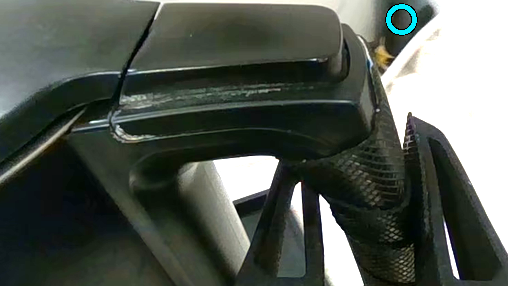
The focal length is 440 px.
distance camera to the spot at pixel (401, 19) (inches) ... 18
